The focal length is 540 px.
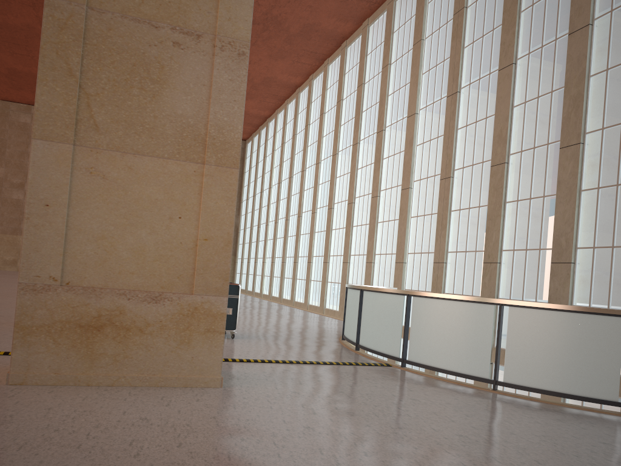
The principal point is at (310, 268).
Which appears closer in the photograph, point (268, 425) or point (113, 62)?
point (268, 425)

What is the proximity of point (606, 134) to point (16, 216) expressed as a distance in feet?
184

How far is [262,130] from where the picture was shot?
56.0 m

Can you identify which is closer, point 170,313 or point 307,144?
point 170,313

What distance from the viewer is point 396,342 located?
12.5m

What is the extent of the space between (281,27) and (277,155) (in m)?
16.4

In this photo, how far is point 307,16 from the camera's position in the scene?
31.9 metres

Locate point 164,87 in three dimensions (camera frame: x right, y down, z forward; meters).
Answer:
(-2.27, -2.79, 8.30)

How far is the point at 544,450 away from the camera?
6.59 m

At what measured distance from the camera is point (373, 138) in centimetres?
2960

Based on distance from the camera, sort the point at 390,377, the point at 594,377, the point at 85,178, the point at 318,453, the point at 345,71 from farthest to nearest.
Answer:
the point at 345,71 > the point at 390,377 > the point at 594,377 > the point at 85,178 > the point at 318,453

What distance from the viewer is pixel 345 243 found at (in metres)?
31.8

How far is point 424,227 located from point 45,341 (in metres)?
18.5

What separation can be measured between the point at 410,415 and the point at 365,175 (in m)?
23.7

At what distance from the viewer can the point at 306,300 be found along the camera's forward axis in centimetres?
3759

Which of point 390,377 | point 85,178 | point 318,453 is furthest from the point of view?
point 390,377

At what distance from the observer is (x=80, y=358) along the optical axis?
7922 millimetres

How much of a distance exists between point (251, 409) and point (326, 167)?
30.4 metres

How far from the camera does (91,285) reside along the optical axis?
26.2 feet

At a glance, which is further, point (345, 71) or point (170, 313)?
point (345, 71)

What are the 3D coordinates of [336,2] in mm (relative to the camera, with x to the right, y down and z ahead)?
(1473, -14847, 29960)

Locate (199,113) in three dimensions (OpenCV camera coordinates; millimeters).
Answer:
(-1758, -2449, 8480)

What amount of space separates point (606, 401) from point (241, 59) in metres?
8.39
